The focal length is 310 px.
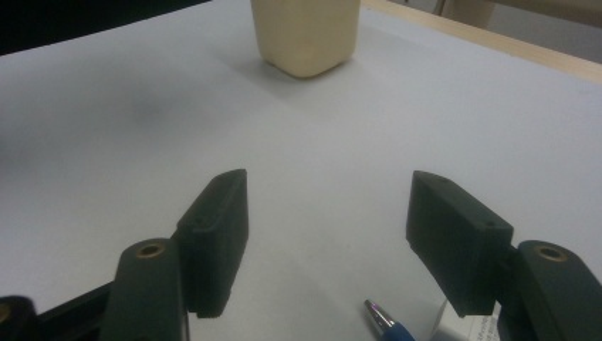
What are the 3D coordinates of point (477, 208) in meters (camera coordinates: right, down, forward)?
(0.044, 0.009, 0.076)

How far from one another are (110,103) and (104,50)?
4.91 inches

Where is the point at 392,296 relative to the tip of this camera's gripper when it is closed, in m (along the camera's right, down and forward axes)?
(0.038, 0.058, 0.045)

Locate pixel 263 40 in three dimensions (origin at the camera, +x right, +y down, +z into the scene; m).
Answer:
(-0.036, -0.127, 0.302)

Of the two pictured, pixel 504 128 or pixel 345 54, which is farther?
pixel 345 54

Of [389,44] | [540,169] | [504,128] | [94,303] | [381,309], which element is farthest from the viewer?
[389,44]

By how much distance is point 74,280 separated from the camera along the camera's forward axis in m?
0.170

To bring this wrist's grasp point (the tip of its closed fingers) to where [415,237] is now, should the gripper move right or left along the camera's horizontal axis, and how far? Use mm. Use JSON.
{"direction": "right", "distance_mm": 27}

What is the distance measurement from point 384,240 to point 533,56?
0.341 m

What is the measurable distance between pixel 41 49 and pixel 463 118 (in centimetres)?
48.0

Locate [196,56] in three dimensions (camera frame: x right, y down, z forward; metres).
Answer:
(-0.118, -0.130, 0.350)

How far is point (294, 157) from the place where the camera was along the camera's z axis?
0.758 ft

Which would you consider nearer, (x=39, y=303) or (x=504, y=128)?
(x=39, y=303)

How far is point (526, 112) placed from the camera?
25.7 centimetres

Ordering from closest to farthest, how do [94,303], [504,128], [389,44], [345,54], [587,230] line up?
[94,303] < [587,230] < [504,128] < [345,54] < [389,44]

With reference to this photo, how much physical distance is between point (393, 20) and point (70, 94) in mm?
381

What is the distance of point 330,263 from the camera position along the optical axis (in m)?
0.171

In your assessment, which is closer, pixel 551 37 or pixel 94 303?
pixel 94 303

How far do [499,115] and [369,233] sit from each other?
166mm

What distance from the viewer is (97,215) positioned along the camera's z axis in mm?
200

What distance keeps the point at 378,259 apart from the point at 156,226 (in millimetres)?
135

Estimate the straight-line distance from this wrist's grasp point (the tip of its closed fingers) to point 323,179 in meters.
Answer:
0.102

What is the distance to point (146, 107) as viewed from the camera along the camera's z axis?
28.3cm

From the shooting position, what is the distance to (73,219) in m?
0.199

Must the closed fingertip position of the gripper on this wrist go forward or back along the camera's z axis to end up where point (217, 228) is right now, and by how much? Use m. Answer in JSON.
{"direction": "back", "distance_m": 0.044}

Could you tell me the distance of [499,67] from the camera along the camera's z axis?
12.20 inches

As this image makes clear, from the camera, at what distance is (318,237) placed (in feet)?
0.599
